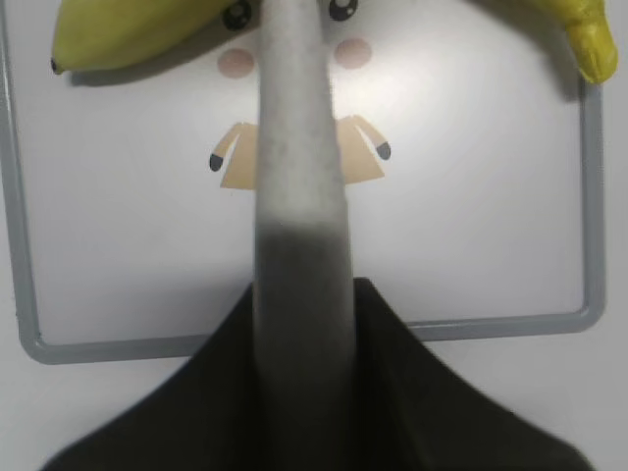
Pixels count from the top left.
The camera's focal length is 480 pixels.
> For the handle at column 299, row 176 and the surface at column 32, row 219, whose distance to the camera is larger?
The surface at column 32, row 219 lies farther out.
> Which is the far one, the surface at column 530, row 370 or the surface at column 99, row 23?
The more distant is the surface at column 530, row 370.
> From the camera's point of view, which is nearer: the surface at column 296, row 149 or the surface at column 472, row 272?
The surface at column 296, row 149.
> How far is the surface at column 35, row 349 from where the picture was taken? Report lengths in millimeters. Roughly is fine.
It's about 187 millimeters away.
